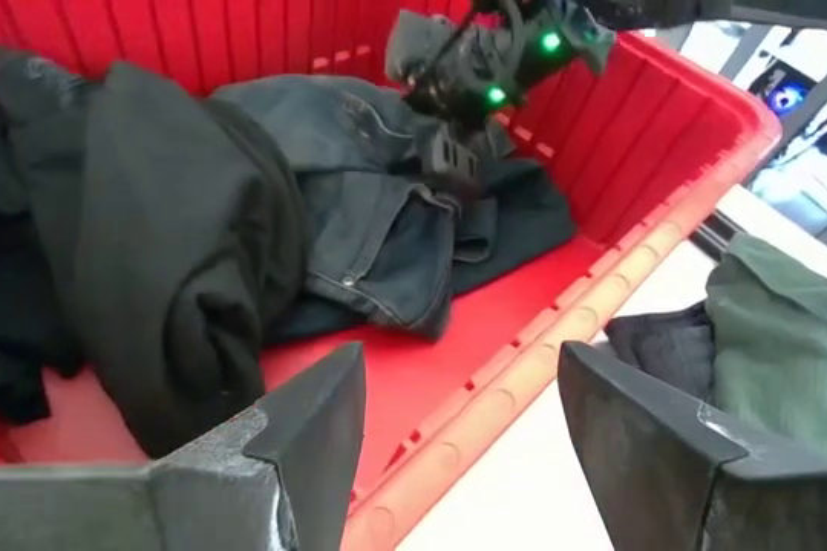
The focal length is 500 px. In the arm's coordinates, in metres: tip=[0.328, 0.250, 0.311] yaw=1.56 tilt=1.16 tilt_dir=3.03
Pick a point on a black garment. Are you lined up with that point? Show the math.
Black garment: pixel (152, 262)
Where the gripper would land if lowered vertically: (396, 504)
Offset right in the picture ≈ -0.132 m
Offset up in the picture ≈ 0.137 m
Picture right, in the arm's axes = (cos(yaw), sin(yaw)) = (cos(1.56), sin(1.56)) = (0.011, 1.000)
Picture up, in the arm's axes = (-sin(yaw), cos(yaw)) = (-1.000, 0.011)
Move = offset right × picture right + offset up × picture up = -0.132 × (0.011, 1.000) + 0.137 × (-1.000, 0.011) = (-0.138, -0.130) m
Goal = tip + move = (0.328, 0.250) + (-0.138, -0.130) = (0.190, 0.120) m
Length of the move = √((-0.138)² + (-0.130)²) = 0.190 m
Lined up (within 0.02 m)? 0.190 ≥ 0.02, so no
